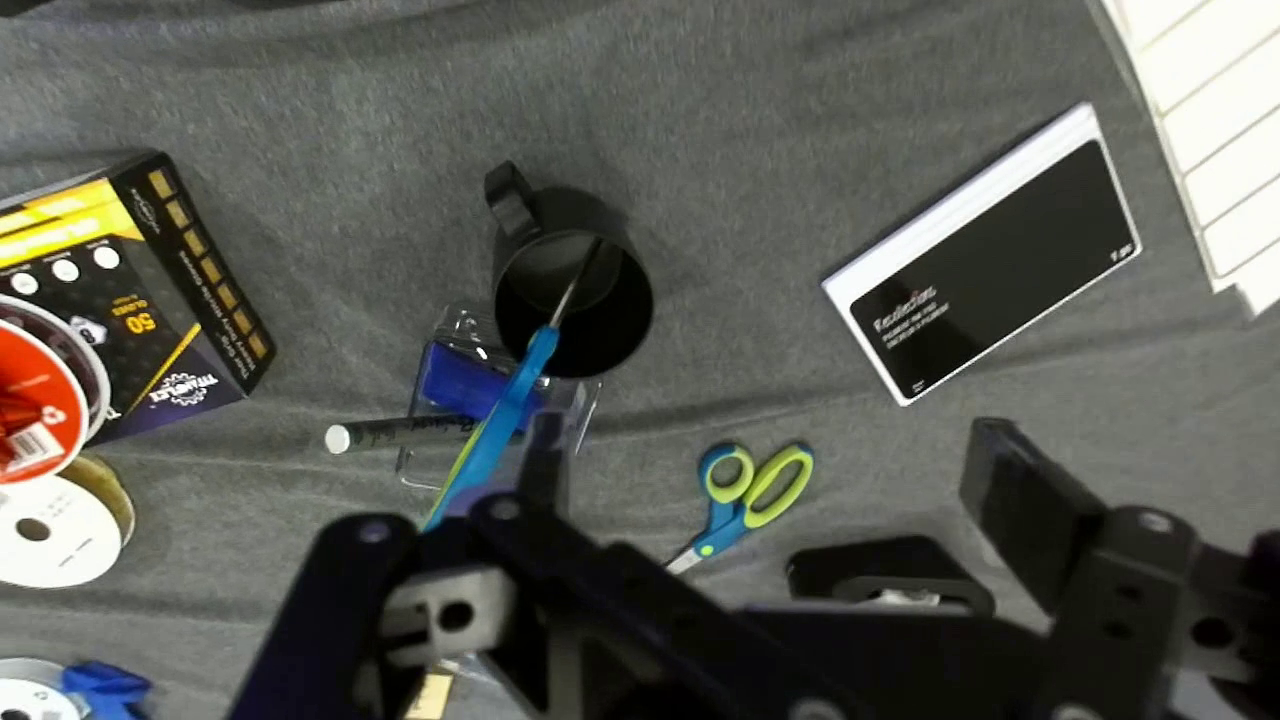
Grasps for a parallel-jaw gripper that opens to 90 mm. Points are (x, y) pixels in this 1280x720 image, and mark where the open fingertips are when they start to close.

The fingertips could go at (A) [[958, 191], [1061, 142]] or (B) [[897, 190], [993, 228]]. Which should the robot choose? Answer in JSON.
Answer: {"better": "B", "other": "too_narrow"}

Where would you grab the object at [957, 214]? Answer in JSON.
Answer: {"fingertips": [[984, 142], [1008, 200]]}

